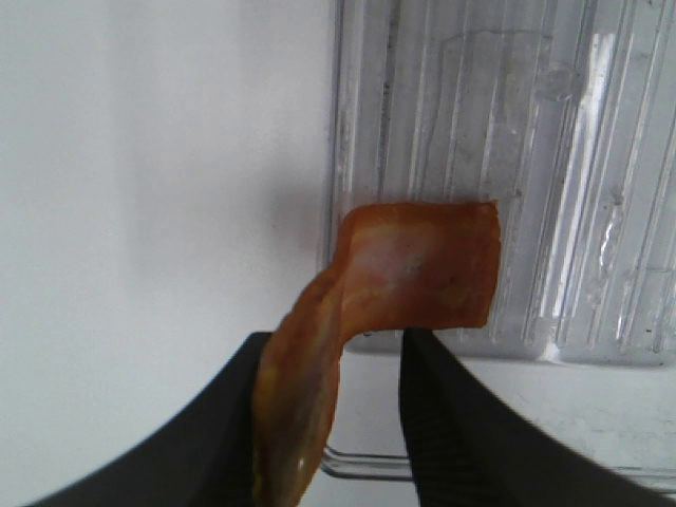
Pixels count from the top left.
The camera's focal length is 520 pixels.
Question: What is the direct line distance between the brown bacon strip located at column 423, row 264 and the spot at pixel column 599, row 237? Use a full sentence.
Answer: The actual distance between the brown bacon strip located at column 423, row 264 and the spot at pixel column 599, row 237 is close to 0.06 m.

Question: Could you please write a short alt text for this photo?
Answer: A dark gripper holds a bent orange-brown strip over a clear ridged tray on a white surface.

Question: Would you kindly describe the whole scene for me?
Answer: Two dark, blurry gripper fingers reach in from the bottom of the view, with a bent, orange-brown strip that looks like bacon or meat at their tips. Beyond them is a clear plastic tray with ridges, resting on a pale surface.

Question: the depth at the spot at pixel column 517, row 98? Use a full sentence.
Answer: Looking through the camera, the spot at pixel column 517, row 98 is about 0.16 m away.

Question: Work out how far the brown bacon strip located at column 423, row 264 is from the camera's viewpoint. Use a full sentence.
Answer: The brown bacon strip located at column 423, row 264 has a depth from the camera of 0.17 m.

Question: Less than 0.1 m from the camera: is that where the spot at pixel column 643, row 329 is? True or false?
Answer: false

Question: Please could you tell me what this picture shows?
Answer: It shows a close view of dark gripper fingers with a floppy orange-brown strip, next to a transparent ridged tray on a whitish surface.

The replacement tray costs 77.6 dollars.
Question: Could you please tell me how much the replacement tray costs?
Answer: The replacement tray costs 77.6 dollars.

